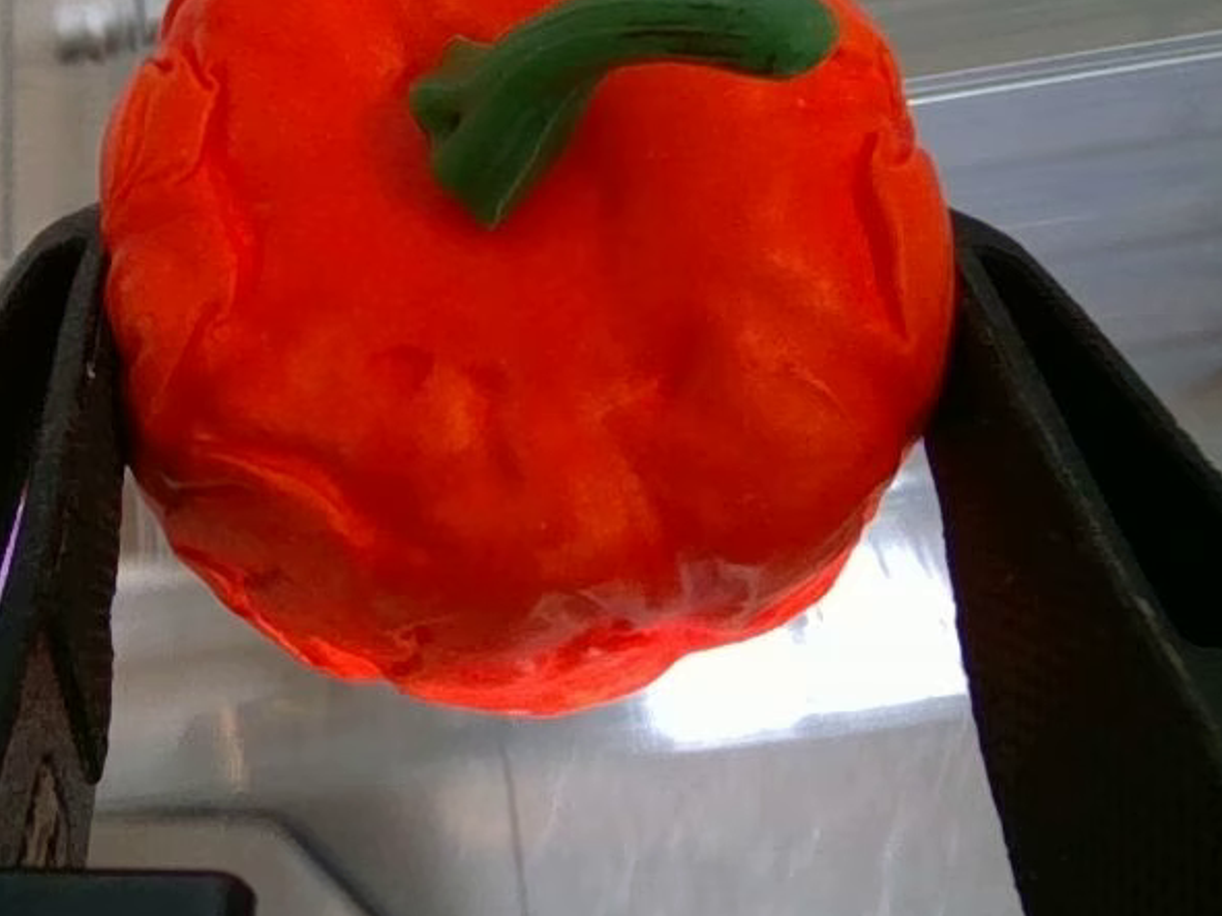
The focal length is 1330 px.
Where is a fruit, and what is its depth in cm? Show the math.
Position in the image: (513, 364)
Endpoints: (118, 340), (939, 196)
Size in the image = √((939 − 118)² + (340 − 196)²) = 834 px
Physical size ≈ 6.2 cm
Depth = focal length × physical size ÷ size in the image = 1330 × 6.2 ÷ 834 = 9.9 cm
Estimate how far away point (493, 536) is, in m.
0.091
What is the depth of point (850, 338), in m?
0.093
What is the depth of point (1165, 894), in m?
0.074
